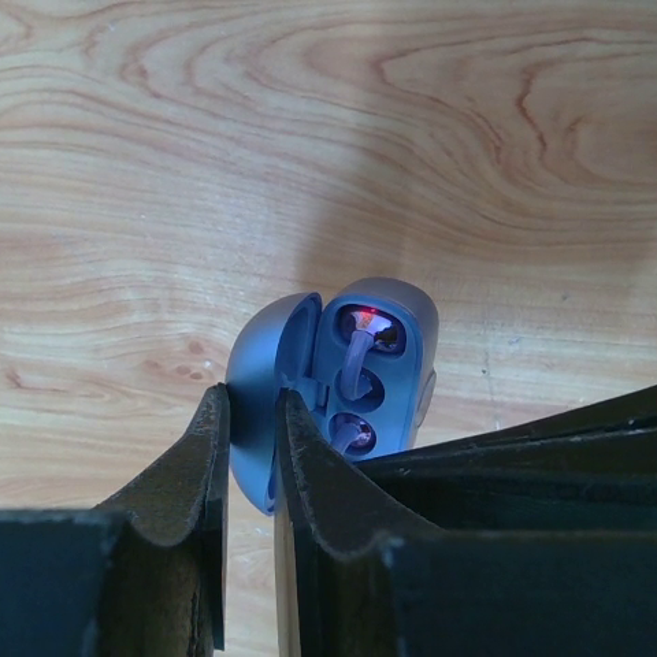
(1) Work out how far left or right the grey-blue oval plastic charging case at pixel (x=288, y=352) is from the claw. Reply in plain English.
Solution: 8 mm right, roughly.
